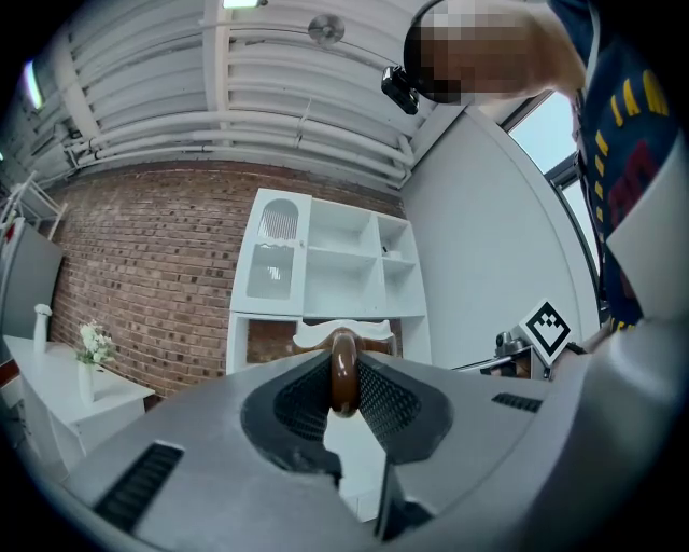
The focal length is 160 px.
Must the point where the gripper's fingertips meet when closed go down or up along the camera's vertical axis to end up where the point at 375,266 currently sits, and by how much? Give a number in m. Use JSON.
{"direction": "up", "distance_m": 0.088}

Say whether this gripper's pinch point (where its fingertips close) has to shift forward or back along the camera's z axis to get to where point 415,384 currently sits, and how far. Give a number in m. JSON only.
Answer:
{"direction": "back", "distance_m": 0.051}

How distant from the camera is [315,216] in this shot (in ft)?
3.32

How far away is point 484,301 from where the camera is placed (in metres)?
0.87

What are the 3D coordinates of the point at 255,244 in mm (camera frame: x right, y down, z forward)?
(-404, -132, 691)

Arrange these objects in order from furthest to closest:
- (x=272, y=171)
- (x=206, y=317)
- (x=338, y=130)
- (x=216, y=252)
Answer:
1. (x=272, y=171)
2. (x=338, y=130)
3. (x=216, y=252)
4. (x=206, y=317)

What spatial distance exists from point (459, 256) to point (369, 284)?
0.76m

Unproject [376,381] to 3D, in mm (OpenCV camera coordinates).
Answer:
(18, 60, 79)

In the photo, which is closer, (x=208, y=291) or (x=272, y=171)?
(x=208, y=291)

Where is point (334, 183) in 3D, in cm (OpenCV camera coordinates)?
(-8.9, -86.2, 145.6)

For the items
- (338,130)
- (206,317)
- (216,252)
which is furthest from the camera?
(338,130)

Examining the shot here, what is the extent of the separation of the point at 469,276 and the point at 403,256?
0.52m

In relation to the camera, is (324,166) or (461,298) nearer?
(461,298)

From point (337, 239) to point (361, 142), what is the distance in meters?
0.81

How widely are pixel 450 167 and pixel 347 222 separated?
1087mm

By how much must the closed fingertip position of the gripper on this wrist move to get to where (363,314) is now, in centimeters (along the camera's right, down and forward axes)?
(8.9, 15.0, 66.9)

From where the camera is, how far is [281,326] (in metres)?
0.92

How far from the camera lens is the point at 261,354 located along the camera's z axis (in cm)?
82.4

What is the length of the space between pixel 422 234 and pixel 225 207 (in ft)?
5.57

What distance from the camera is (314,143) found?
1101mm

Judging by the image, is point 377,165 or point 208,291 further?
point 377,165

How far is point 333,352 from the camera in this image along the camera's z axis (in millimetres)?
105

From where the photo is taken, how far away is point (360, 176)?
1.51 meters

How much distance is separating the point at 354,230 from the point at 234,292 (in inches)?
34.65

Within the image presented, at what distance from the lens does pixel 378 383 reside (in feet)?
0.25

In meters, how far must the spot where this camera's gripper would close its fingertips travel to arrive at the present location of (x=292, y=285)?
0.62

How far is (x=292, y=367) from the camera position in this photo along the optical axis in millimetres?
82
